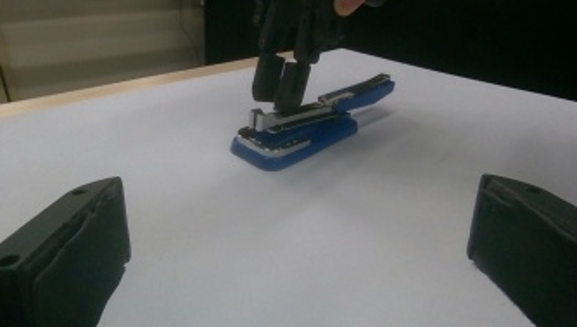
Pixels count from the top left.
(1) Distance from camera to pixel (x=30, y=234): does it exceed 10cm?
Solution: no
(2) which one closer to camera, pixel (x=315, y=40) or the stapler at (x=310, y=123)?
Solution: Pixel (x=315, y=40) is closer.
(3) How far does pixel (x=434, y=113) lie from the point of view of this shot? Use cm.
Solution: Maybe 46.4cm.
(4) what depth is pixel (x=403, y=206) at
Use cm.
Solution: I'd say 28.1cm.
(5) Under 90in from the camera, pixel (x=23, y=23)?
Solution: yes
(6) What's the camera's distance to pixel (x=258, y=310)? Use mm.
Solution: About 186mm from the camera.
